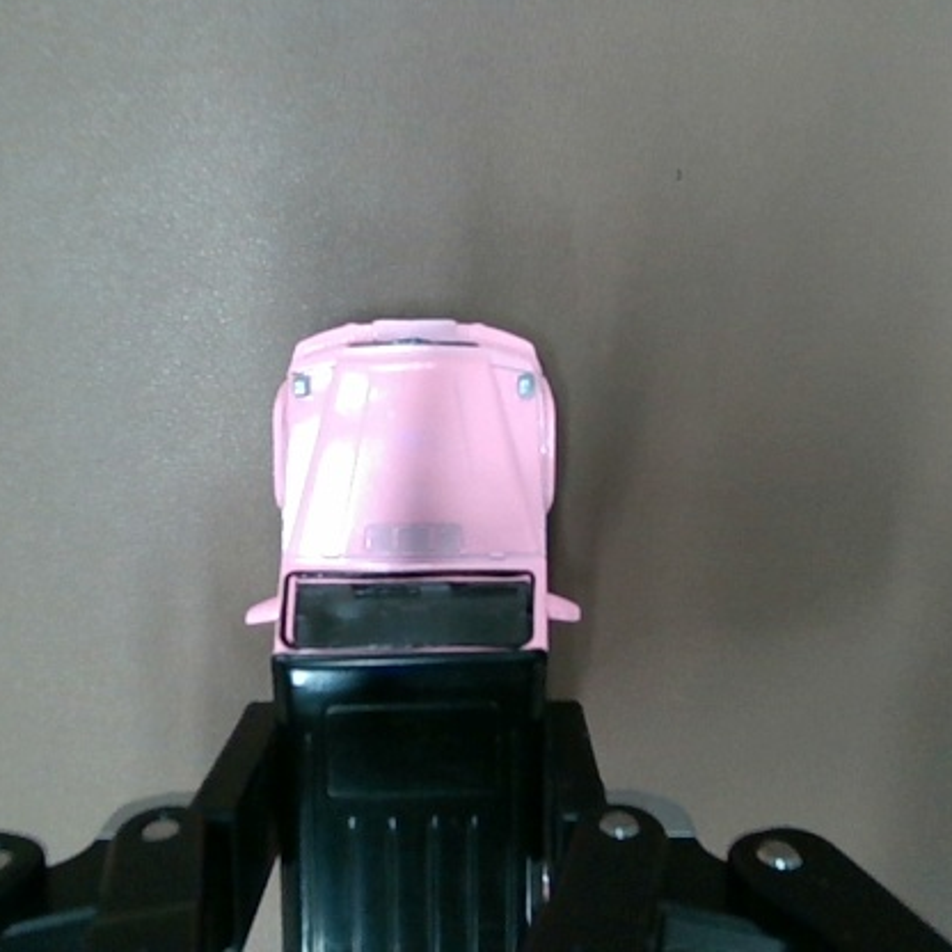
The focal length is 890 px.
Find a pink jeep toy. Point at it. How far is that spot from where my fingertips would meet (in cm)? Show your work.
Where the fingertips would meet: pixel (411, 748), depth ≈ 16.4 cm
Pink jeep toy: pixel (410, 424), depth ≈ 14.8 cm
Ahead = object depth − fingertip depth = 14.8 − 16.4 = -1.6 cm
Right of the fingertips ≈ 0.1 cm
Down from the fingertips ≈ -6.0 cm
Distance = √(ahead² + right² + down²) = √((-1.6)² + 0.1² + (-6.0)²) = 6.2 cm
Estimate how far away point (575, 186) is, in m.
0.178
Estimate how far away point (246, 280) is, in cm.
17.6
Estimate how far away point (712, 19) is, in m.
0.176
